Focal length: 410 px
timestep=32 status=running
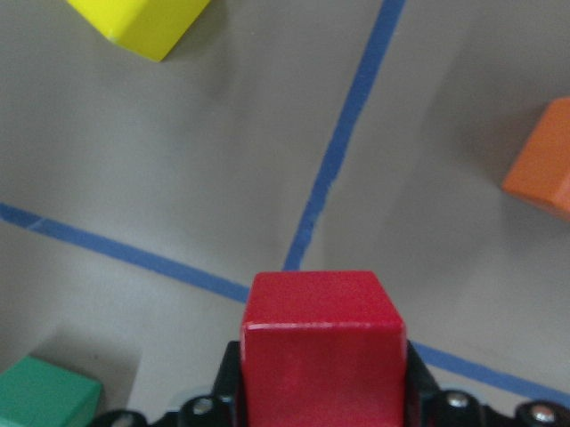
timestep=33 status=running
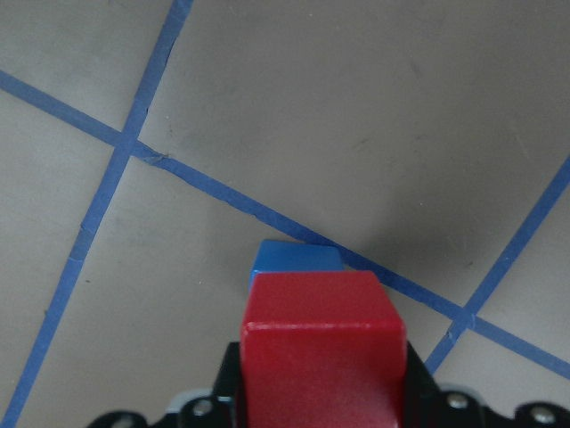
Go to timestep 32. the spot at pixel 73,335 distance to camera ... 26 centimeters
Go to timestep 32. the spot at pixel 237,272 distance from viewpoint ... 24 centimeters
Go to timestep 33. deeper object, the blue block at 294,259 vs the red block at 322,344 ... The blue block
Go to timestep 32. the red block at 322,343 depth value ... 13 centimeters
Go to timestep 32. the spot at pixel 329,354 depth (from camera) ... 13 centimeters
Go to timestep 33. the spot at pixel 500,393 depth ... 28 centimeters
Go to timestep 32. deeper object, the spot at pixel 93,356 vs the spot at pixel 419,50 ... The spot at pixel 93,356
